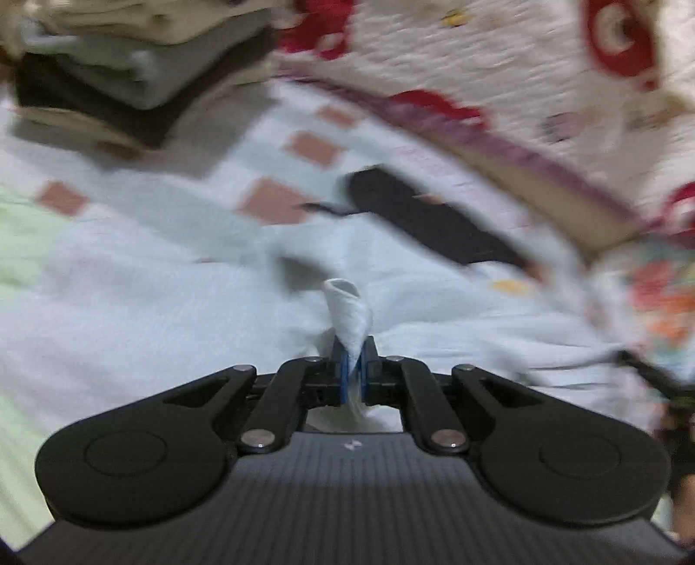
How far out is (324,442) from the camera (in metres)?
0.060

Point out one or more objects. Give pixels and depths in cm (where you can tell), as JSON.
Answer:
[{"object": "checked bed sheet", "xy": [313, 148], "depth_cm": 42.7}, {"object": "pale blue garment", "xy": [174, 313]}]

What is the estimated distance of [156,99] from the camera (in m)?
0.229

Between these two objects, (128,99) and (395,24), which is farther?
(395,24)

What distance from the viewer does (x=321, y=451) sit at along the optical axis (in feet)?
0.188

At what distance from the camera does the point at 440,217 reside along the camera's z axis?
0.454 metres

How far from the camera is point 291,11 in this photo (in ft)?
1.454

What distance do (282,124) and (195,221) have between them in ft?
0.757

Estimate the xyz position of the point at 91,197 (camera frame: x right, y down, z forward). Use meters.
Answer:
(-0.259, -0.070, 0.240)

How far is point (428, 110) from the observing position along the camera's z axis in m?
0.538

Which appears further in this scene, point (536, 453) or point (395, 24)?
point (395, 24)

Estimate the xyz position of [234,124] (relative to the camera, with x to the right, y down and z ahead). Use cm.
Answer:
(-15.9, -19.5, 39.0)

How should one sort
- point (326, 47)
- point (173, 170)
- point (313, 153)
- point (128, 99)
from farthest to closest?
point (326, 47) → point (313, 153) → point (173, 170) → point (128, 99)

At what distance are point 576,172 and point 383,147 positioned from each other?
41.0 centimetres

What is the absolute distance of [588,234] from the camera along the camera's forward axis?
618mm

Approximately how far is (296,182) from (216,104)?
19.2 cm

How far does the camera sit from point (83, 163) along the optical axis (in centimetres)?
25.4

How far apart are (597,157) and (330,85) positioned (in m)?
0.555
